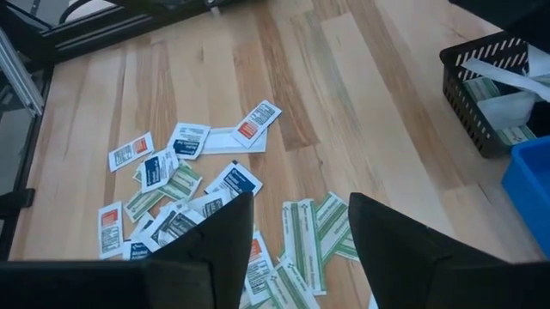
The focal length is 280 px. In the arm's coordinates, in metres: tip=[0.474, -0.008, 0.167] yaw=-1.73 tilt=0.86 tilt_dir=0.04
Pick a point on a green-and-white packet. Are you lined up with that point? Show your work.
Green-and-white packet: at (302, 244)
Going straight down, the gripper lands at: (328, 258)
Gap right in the picture ≈ -0.024 m
Gap up in the picture ≈ 0.014 m
Picture right, in the arm's axes = (cos(yaw), sin(yaw)) = (cos(-1.73), sin(-1.73)) = (-0.159, -0.987)
Picture up, in the arm's axes = (-sin(yaw), cos(yaw)) = (0.987, -0.159)
Move = gap right · picture right + gap up · picture up = -0.024 · (-0.159, -0.987) + 0.014 · (0.987, -0.159) = (0.018, 0.021) m
Target = tip + move = (0.474, -0.008) + (0.018, 0.021) = (0.492, 0.013) m
Distance to move = √(0.018² + 0.021²) = 0.028 m
Lined up (within 0.02 m)? 0.028 ≥ 0.02, so no
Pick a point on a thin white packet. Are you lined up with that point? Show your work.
Thin white packet: at (247, 132)
Going straight down, the gripper lands at: (328, 258)
Gap right in the picture ≈ -0.085 m
Gap up in the picture ≈ 0.145 m
Picture right, in the arm's axes = (cos(yaw), sin(yaw)) = (cos(-1.73), sin(-1.73)) = (-0.159, -0.987)
Picture up, in the arm's axes = (-sin(yaw), cos(yaw)) = (0.987, -0.159)
Move = gap right · picture right + gap up · picture up = -0.085 · (-0.159, -0.987) + 0.145 · (0.987, -0.159) = (0.157, 0.061) m
Target = tip + move = (0.474, -0.008) + (0.157, 0.061) = (0.631, 0.053) m
Distance to move = √(0.157² + 0.061²) = 0.168 m
Lined up (within 0.02 m)? 0.168 ≥ 0.02, so no
